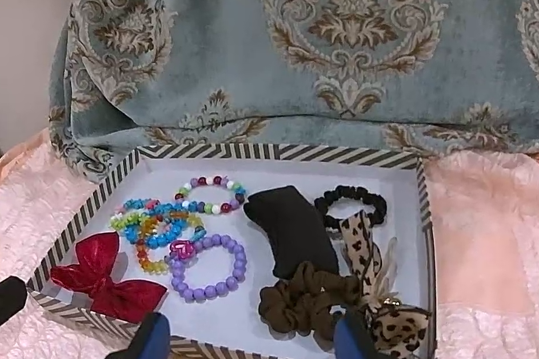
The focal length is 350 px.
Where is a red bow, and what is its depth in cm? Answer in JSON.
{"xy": [126, 300], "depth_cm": 26.8}
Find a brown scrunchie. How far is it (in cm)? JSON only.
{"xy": [300, 303], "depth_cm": 23.8}
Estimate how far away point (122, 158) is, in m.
0.45
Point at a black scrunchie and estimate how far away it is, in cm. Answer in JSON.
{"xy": [345, 192], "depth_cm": 31.7}
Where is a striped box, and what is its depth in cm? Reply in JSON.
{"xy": [300, 153], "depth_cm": 35.3}
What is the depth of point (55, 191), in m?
0.45
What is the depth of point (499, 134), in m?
0.32
